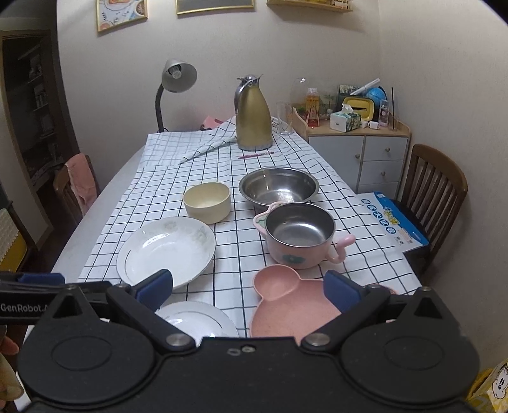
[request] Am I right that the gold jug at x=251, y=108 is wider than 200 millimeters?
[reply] No
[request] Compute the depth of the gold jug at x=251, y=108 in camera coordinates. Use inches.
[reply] 31.5 inches
